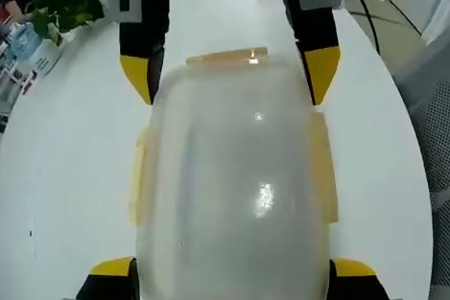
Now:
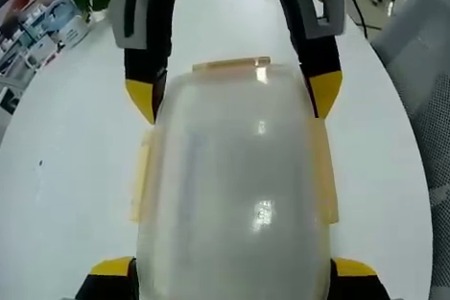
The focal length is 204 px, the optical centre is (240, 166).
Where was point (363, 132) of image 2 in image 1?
[377, 237]
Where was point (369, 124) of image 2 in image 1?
[386, 222]
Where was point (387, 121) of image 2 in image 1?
[406, 212]
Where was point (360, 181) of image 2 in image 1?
hidden
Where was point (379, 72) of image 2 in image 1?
[404, 132]
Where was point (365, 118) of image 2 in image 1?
[382, 215]
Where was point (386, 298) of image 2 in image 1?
on the gripper
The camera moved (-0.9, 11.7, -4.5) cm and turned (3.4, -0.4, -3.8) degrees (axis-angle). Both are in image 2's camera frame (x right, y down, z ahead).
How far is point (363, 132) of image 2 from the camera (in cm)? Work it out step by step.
In image 1: (377, 237)
Lens distortion: too large to triangulate
Depth ≈ 18.7 cm
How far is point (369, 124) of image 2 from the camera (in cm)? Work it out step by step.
In image 1: (386, 222)
Lens distortion: too large to triangulate
Depth ≈ 18.9 cm
